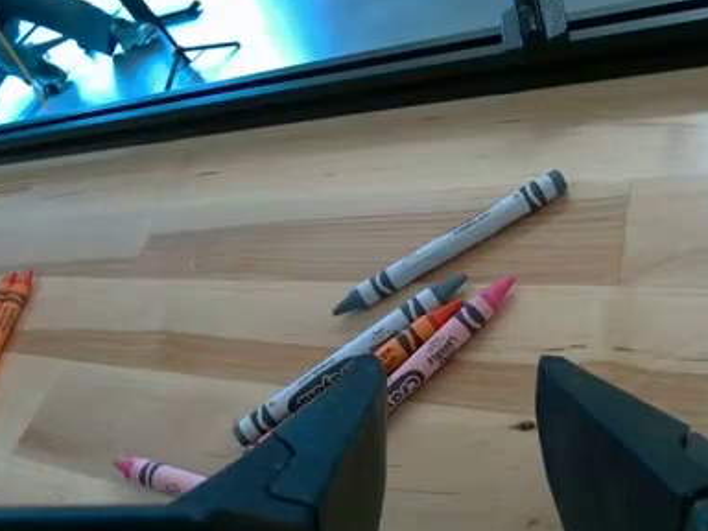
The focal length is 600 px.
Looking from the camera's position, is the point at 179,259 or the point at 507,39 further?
the point at 179,259

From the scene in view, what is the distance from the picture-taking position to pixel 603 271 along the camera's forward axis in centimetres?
18.0

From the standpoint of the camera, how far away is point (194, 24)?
2.992 metres

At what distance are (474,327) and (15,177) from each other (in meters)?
0.369

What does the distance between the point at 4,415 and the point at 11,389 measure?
1.4 cm

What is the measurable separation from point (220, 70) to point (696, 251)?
2591mm

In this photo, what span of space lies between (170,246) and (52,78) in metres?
3.412

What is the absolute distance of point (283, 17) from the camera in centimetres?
260.7

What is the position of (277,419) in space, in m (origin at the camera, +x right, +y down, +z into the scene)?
(-0.025, 0.051, 0.201)

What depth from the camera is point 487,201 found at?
0.220 meters

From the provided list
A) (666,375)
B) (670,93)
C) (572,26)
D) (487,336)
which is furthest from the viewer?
(572,26)

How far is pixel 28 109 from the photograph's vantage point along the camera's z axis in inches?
126.75

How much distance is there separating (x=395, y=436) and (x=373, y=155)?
0.133m

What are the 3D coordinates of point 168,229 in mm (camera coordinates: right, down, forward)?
(-91, -18, 307)

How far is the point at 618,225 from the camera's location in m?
0.187

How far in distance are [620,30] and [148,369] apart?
0.226 metres

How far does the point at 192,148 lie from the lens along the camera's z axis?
0.344 meters

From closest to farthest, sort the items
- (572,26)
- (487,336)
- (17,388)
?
1. (487,336)
2. (572,26)
3. (17,388)

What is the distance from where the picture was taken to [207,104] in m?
0.334

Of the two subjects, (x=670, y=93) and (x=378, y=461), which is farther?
(x=670, y=93)

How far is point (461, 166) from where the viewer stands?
0.237 m

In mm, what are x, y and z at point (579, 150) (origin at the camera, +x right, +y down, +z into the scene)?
(83, -42, 214)

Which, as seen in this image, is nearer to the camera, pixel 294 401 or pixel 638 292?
pixel 638 292
